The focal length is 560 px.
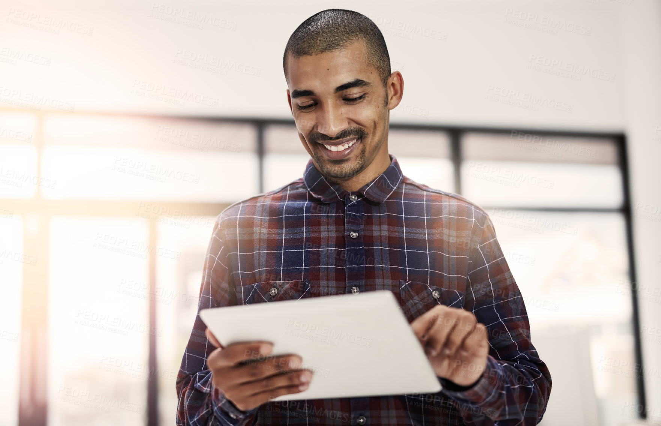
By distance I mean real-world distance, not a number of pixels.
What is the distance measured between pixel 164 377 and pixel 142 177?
1.46 metres

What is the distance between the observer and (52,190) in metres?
4.02

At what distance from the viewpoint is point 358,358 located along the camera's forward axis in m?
0.81

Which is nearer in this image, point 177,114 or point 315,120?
point 315,120

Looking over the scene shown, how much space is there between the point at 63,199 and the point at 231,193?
3.91 feet

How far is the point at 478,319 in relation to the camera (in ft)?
3.61

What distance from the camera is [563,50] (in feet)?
15.2

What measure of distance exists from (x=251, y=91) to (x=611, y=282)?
10.8 ft

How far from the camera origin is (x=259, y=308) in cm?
71

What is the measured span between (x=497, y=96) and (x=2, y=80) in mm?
3748

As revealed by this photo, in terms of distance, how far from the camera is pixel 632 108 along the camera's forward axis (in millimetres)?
4629

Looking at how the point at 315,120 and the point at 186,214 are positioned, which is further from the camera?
the point at 186,214

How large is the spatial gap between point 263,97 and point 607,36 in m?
2.92

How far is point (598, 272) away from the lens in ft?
15.0

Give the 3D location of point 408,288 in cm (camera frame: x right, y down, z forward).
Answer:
(15, 15, 109)

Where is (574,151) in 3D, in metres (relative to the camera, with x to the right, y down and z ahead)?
(2.04, -0.51, 4.67)

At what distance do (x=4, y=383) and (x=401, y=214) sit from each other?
380 centimetres

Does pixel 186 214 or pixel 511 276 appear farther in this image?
pixel 186 214

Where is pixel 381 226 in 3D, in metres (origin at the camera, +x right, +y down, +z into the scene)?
(0.11, 0.03, 1.16)

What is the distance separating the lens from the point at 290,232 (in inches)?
45.9

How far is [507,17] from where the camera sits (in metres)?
4.58
